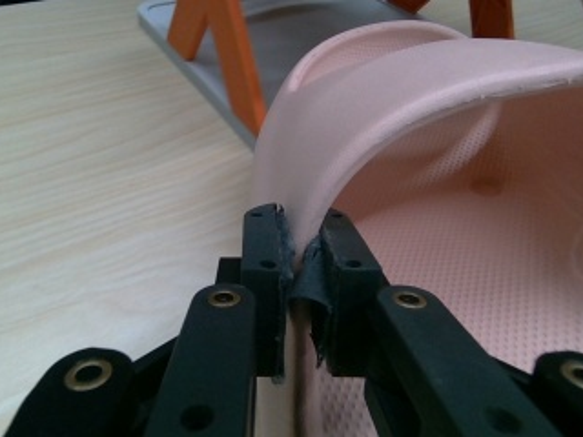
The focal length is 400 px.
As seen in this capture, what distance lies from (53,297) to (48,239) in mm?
34

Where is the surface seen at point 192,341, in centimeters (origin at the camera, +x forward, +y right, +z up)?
(5.9, -1.5, -1.9)

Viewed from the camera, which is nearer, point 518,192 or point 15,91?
point 518,192

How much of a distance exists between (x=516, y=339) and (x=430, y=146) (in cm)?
9.2

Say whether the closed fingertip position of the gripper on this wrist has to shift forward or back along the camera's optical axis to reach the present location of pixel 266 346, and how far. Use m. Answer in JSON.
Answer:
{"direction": "back", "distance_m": 0.035}

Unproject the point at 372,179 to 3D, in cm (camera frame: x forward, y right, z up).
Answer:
(19.8, 3.9, 1.9)

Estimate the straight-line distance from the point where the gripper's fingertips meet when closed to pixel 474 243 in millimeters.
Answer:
106

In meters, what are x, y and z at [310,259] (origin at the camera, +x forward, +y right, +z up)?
(0.090, 0.004, -0.009)

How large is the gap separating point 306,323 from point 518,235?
135 mm

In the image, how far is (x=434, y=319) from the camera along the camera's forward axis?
0.067m

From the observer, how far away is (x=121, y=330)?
0.158 meters

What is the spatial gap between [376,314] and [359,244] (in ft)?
0.060

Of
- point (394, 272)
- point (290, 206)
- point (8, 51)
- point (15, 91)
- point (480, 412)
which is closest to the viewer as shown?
point (480, 412)

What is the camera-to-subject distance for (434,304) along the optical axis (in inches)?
2.84

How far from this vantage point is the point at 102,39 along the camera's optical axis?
0.320 metres

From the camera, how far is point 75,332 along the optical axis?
0.507 feet

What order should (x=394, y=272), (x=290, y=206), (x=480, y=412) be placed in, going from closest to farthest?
1. (x=480, y=412)
2. (x=290, y=206)
3. (x=394, y=272)

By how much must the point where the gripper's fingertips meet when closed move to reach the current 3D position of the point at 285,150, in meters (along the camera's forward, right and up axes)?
(0.027, -0.003, 0.032)

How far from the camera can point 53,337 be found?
15.2cm

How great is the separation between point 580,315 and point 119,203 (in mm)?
206

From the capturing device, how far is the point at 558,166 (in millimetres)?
173

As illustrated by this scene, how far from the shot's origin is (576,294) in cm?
15.7

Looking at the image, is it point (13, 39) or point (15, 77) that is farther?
point (13, 39)

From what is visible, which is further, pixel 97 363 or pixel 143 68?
pixel 143 68

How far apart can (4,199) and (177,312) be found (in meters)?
0.117

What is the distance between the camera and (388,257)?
7.19 inches

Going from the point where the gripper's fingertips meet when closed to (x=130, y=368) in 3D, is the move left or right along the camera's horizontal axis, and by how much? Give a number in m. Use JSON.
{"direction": "left", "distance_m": 0.024}
